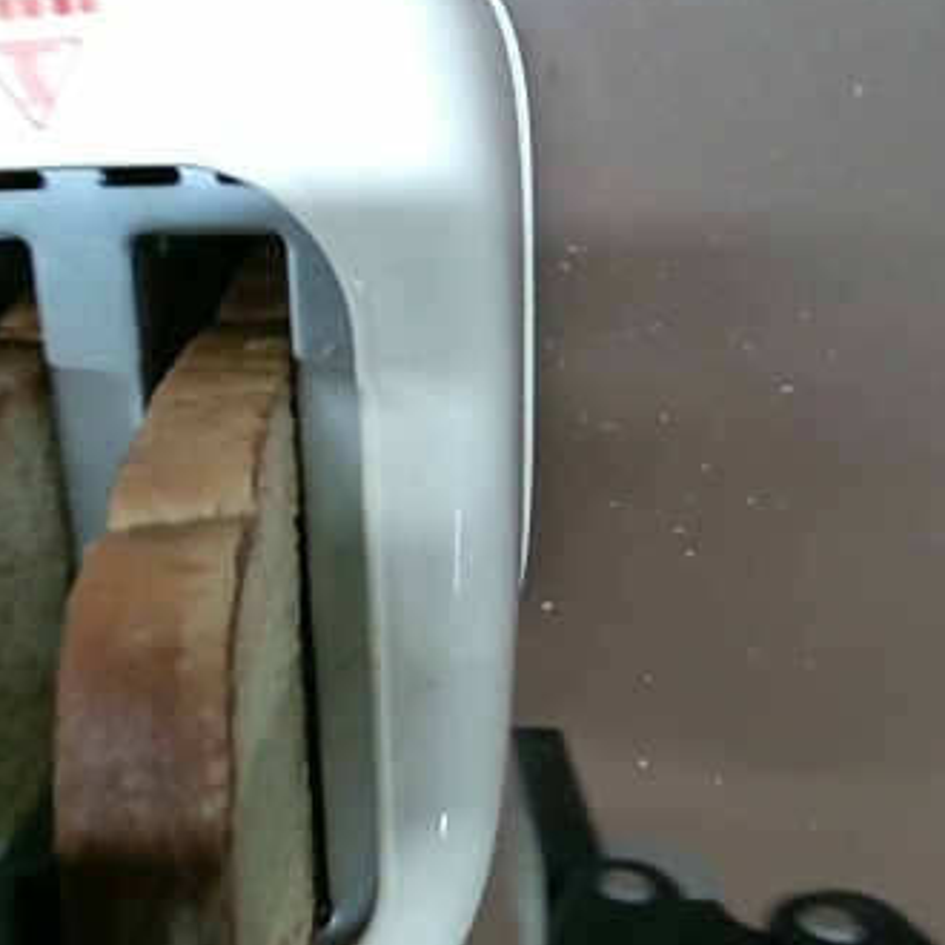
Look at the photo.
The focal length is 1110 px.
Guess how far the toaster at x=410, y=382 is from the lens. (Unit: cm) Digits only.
17

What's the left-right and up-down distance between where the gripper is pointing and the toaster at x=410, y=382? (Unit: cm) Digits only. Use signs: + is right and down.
(1, -6)

